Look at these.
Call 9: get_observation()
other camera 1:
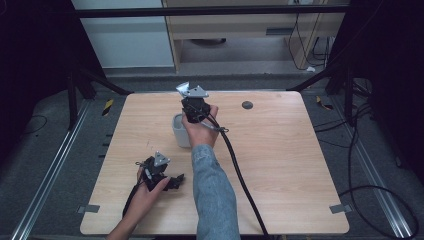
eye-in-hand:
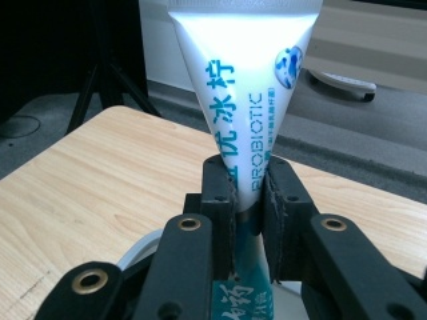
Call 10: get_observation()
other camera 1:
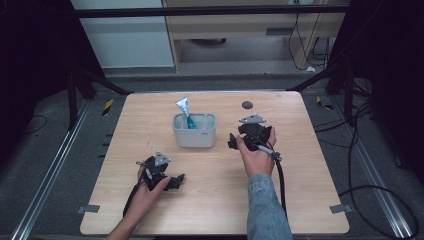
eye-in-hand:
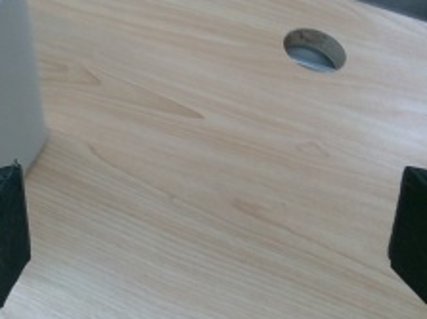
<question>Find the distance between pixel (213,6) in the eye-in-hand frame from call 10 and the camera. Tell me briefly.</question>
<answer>Around 340 millimeters.</answer>
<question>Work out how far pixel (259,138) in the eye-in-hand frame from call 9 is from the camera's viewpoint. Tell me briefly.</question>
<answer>Somewhere near 85 millimeters.</answer>
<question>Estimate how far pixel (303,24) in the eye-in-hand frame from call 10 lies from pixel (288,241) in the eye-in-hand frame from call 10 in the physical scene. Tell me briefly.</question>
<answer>About 197 millimeters, straight-line.</answer>
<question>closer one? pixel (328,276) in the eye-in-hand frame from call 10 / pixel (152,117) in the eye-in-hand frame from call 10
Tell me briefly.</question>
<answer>Pixel (328,276) in the eye-in-hand frame from call 10.</answer>
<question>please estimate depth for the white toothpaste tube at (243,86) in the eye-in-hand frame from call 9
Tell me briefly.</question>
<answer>I'd estimate 78 millimeters.</answer>
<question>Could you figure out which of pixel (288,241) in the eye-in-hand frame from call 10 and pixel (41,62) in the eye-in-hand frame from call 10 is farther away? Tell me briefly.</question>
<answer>Pixel (41,62) in the eye-in-hand frame from call 10 is the farther one.</answer>
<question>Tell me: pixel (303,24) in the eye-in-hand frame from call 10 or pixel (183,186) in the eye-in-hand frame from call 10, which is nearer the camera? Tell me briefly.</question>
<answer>Pixel (183,186) in the eye-in-hand frame from call 10, by the look of it.</answer>
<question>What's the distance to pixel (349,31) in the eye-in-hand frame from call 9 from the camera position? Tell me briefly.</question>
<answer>It's 1089 millimeters away.</answer>
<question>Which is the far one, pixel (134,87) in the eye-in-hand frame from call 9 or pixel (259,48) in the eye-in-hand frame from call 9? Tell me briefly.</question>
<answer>That would be pixel (134,87) in the eye-in-hand frame from call 9.</answer>
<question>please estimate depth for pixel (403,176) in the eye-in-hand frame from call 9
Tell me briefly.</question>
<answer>Estimated at 1218 millimeters.</answer>
